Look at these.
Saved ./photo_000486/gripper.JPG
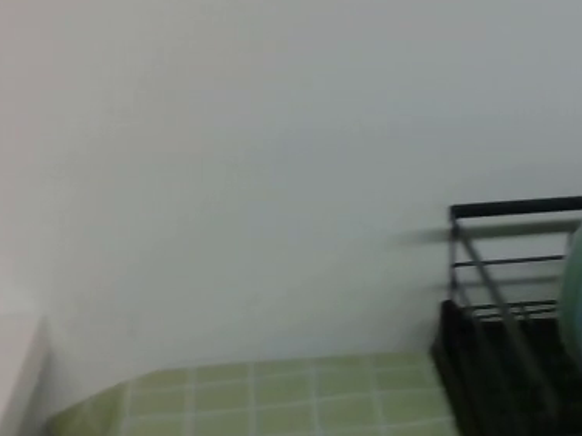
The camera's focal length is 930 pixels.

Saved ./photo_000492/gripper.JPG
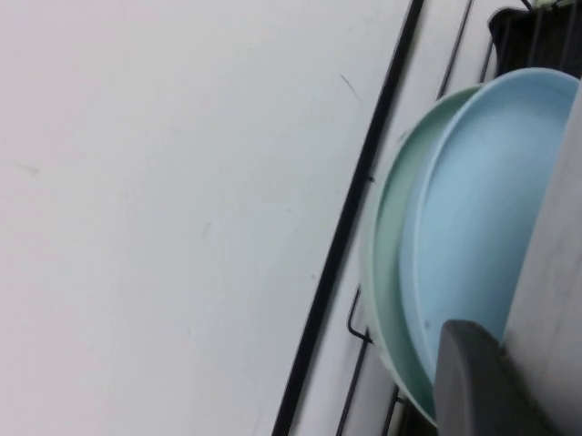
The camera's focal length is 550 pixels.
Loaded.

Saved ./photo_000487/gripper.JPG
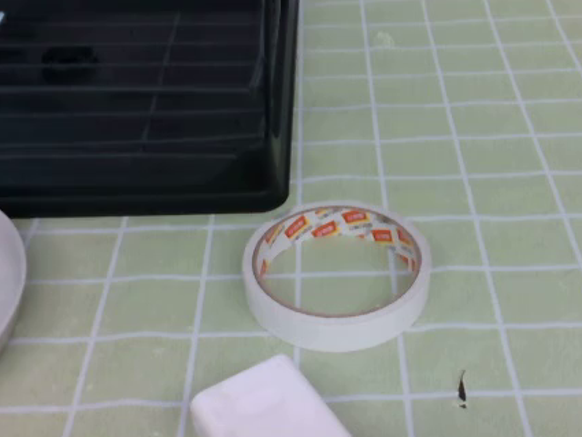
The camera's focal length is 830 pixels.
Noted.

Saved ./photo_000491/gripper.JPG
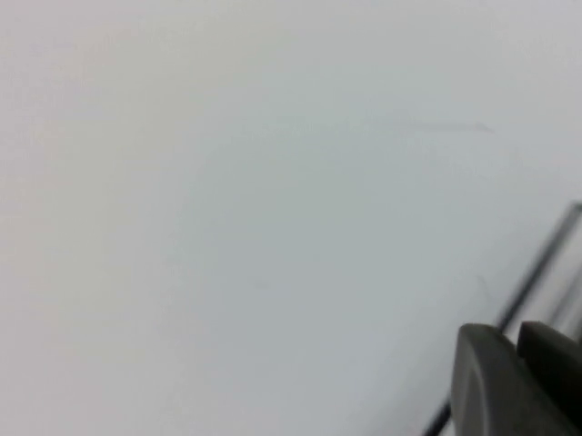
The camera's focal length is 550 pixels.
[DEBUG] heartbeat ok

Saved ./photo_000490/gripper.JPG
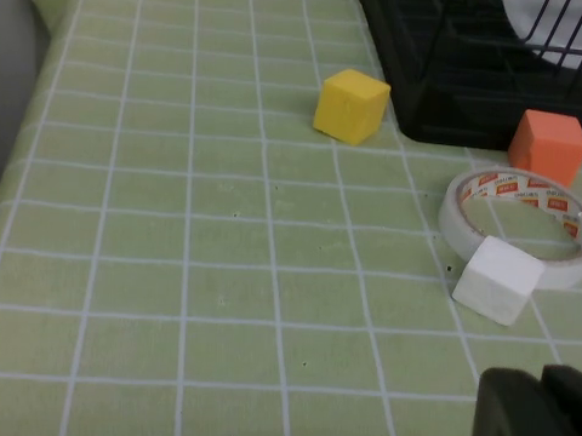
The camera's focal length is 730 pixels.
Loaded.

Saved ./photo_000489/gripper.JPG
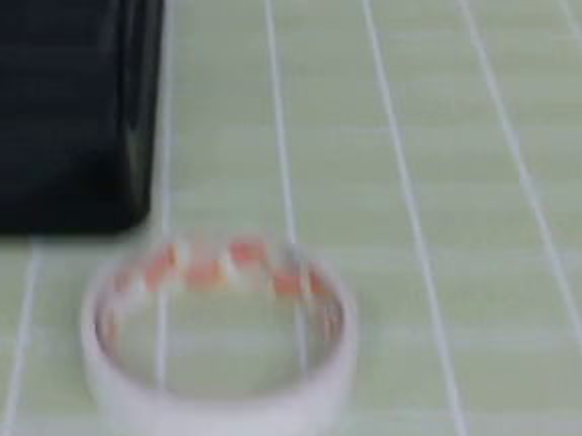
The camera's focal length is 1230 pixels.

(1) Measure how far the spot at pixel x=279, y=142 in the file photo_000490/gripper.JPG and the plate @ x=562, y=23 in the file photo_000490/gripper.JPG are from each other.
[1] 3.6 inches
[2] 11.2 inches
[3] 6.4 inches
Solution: [2]
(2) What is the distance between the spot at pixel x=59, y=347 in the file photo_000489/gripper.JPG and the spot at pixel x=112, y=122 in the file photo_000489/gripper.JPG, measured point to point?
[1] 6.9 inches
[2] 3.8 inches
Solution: [2]
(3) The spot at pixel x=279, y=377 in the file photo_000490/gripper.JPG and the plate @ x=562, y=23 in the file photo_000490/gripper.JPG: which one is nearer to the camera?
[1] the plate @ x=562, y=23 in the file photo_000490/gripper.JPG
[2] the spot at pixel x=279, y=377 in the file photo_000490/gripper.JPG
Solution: [2]
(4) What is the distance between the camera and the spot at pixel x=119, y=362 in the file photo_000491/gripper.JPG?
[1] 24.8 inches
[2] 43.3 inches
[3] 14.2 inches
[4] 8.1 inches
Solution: [3]
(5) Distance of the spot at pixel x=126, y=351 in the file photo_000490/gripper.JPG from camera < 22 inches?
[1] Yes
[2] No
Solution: [1]
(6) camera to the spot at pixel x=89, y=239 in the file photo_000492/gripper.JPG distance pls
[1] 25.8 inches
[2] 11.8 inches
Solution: [2]
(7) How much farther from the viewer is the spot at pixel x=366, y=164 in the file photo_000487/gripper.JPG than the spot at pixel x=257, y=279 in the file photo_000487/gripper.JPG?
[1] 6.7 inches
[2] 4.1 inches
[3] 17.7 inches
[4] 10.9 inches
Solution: [2]
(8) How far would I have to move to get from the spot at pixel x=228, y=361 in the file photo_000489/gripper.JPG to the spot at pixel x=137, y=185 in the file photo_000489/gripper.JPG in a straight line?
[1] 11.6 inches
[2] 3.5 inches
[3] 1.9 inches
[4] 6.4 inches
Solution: [2]
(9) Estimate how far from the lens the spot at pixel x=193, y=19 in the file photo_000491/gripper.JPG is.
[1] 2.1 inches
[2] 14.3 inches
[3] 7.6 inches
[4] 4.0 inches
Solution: [2]
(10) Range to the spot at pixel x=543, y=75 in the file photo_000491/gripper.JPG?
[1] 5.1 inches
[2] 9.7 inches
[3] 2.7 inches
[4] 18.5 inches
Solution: [4]
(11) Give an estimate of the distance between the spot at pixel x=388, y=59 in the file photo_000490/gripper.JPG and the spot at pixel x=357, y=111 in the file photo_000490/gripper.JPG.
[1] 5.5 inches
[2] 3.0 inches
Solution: [1]
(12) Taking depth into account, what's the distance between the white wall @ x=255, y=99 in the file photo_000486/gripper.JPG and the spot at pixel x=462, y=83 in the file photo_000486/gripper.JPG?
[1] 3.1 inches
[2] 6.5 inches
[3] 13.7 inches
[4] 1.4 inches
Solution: [2]
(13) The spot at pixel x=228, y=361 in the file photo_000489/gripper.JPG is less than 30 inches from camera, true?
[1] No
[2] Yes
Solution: [2]
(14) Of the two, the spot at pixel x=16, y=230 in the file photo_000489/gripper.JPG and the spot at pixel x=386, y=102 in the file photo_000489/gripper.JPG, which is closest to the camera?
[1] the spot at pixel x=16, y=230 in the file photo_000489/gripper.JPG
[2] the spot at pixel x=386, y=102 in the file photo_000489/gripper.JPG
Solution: [1]
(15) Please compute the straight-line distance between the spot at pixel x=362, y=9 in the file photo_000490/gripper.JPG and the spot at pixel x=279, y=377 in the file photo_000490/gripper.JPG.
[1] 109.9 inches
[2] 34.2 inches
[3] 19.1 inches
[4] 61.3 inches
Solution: [3]
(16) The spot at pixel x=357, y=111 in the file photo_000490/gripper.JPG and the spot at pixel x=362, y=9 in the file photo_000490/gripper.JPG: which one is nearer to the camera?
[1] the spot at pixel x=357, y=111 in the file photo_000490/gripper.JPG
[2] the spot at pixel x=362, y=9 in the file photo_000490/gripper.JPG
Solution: [1]
